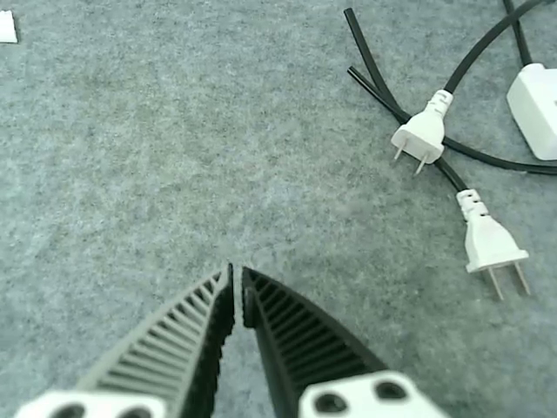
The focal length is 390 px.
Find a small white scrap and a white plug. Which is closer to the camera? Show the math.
Small white scrap: at (9, 37), depth ~ 25.2 cm
White plug: at (420, 135), depth ~ 19.2 cm
Comparison: 19.2 < 25.2
Closer to the camera: white plug
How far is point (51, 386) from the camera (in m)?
0.169
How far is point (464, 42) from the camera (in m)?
0.240
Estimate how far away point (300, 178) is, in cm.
20.6
